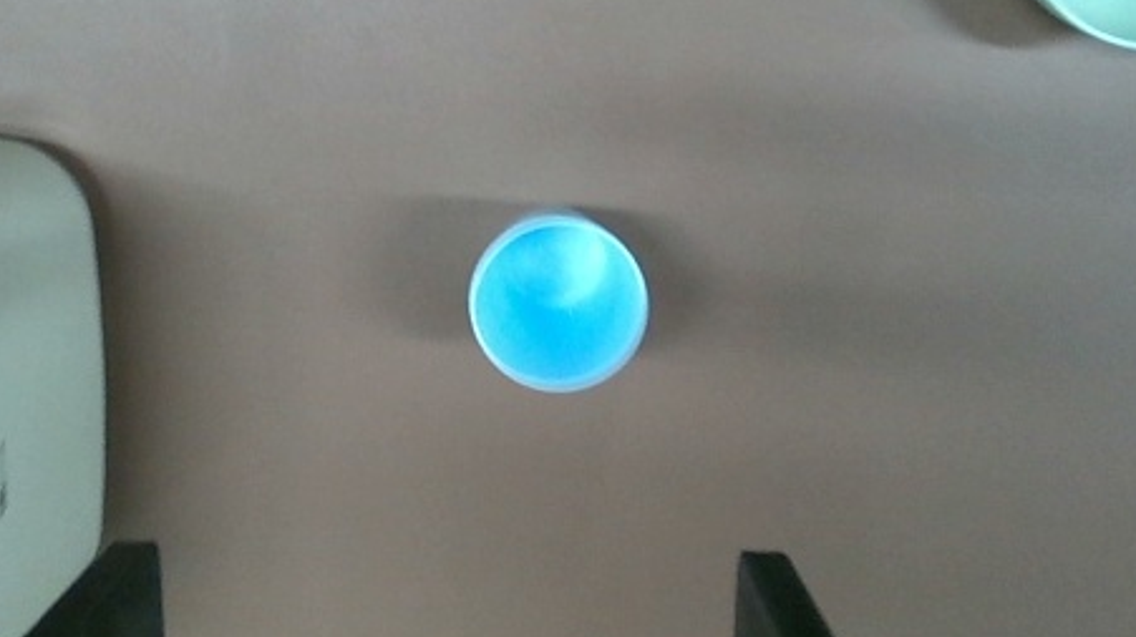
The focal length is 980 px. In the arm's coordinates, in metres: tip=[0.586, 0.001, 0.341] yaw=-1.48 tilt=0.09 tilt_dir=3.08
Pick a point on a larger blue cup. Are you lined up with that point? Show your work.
Larger blue cup: pixel (557, 288)
Where the gripper would land: (500, 243)
Error right in the picture ≈ 0.029 m
Error up in the picture ≈ -0.027 m
Picture right, in the arm's axes = (cos(yaw), sin(yaw)) = (cos(-1.48), sin(-1.48)) = (0.091, -0.996)
Picture up, in the arm's axes = (-sin(yaw), cos(yaw)) = (0.996, 0.091)
Move = error right × picture right + error up × picture up = 0.029 × (0.091, -0.996) + (-0.027) × (0.996, 0.091) = (-0.024, -0.031) m
Target = tip + move = (0.586, 0.001) + (-0.024, -0.031) = (0.562, -0.030) m
Distance to move = √((-0.024)² + (-0.031)²) = 0.039 m
Lined up (within 0.02 m)? 0.039 ≥ 0.02, so no
